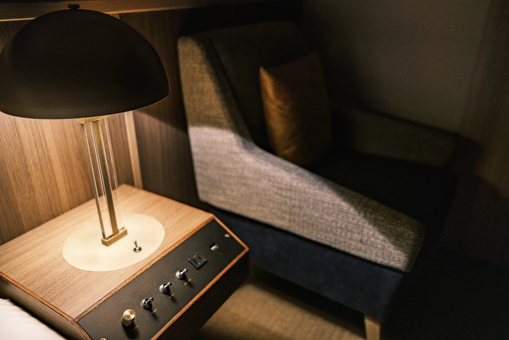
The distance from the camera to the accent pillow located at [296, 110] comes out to 6 feet.
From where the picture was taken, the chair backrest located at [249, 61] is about 6 feet away.
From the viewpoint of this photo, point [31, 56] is 3 feet away.
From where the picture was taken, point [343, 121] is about 7 feet away.
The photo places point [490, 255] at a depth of 7 feet.
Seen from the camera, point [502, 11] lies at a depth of 6 feet.
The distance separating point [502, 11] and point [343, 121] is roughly 2 feet.
